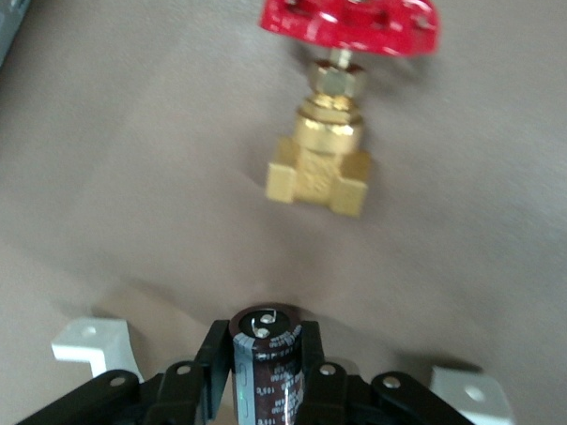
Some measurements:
the depth at point (x=243, y=401)? In centimetres, please.
14.7 cm
At what distance from the camera does point (x=344, y=328) appear? In centimetres, please.
16.5 cm
distance camera point (x=442, y=170)
In centimetres, please.
13.8 cm
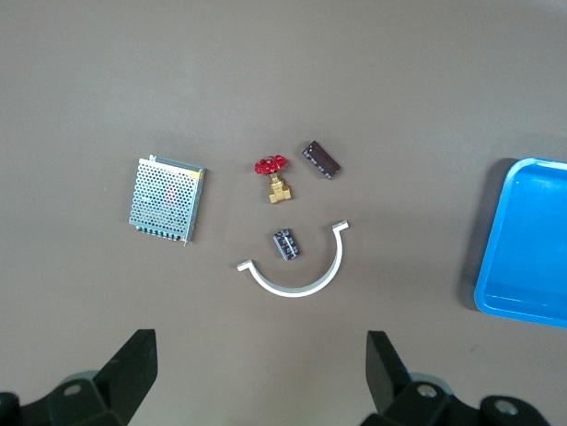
the depth at point (x=422, y=77)? In centimetres, please.
56.7 cm
At what distance from the camera does point (x=131, y=380) appear? In centimetres, please.
12.7 cm
distance camera point (x=21, y=263)
In centimetres, please.
63.6 cm
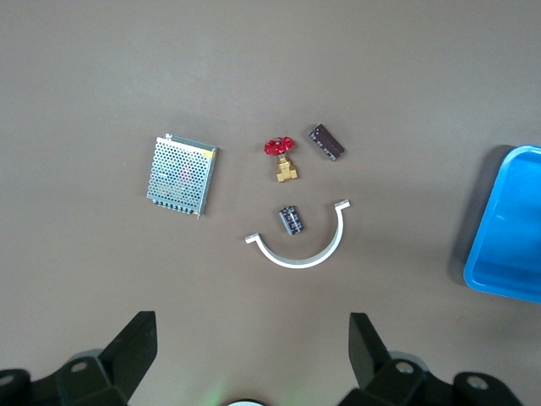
the depth at point (x=261, y=112)? In centimetres, please.
57.2 cm
At what distance from the camera does point (x=361, y=32) appear? In centimetres, please.
53.5 cm
distance camera point (x=450, y=194)
In centimetres, please.
58.4 cm
